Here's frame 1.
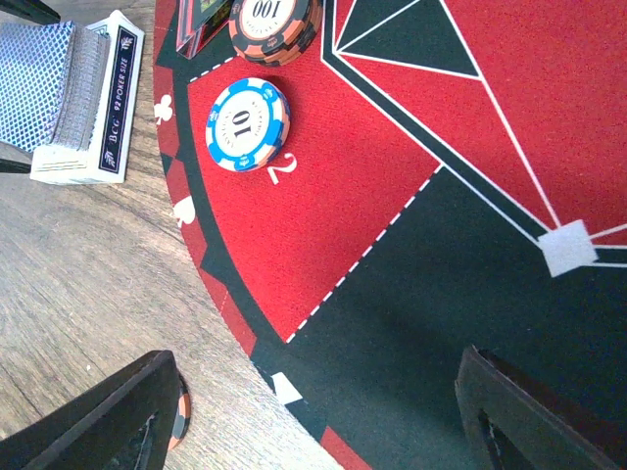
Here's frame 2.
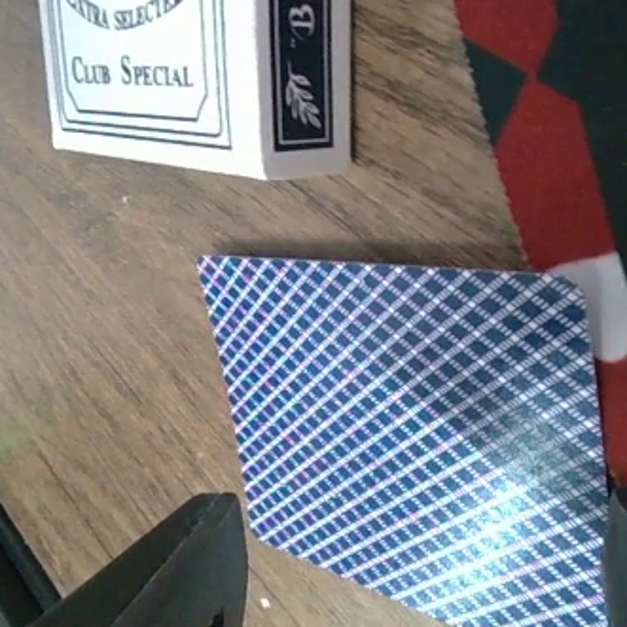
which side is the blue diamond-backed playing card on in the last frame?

right

